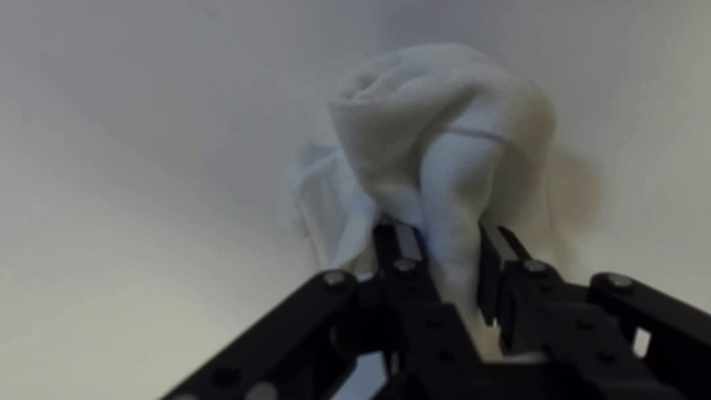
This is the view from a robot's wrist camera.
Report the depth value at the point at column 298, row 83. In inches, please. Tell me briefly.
Looks like 6.8 inches.
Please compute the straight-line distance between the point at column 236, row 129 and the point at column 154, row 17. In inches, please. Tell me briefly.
Around 1.8 inches, point to point.
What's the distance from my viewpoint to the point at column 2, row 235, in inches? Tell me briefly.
Approximately 7.4 inches.
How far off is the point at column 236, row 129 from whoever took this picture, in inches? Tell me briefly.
About 7.0 inches from the camera.
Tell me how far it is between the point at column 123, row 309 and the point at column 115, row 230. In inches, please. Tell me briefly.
I get 1.4 inches.
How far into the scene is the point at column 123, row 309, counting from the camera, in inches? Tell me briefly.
Looks like 7.8 inches.
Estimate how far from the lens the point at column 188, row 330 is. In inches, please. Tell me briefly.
It's about 8.0 inches away.
